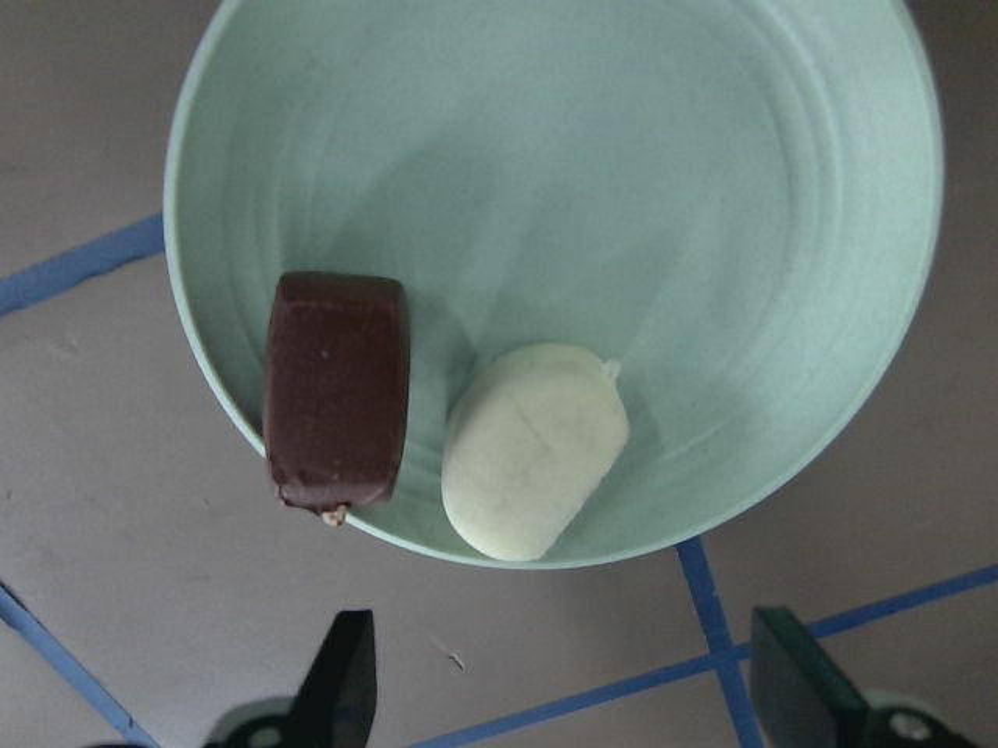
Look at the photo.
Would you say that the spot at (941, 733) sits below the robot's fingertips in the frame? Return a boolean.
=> True.
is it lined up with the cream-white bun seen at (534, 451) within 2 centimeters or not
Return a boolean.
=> False
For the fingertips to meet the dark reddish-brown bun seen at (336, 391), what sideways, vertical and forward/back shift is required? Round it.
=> Roughly 5 centimeters to the left, 5 centimeters up and 3 centimeters forward.
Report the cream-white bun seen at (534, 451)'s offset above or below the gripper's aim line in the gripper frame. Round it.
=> In the end effector's frame, the vertical correction needed to align with the cream-white bun seen at (534, 451) is 3 centimeters up.
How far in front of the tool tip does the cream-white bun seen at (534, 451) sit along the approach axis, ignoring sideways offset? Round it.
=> Around 4 centimeters to go.
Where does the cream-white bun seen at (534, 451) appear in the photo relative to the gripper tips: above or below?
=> In the photo, the cream-white bun seen at (534, 451) is above the gripper tips.
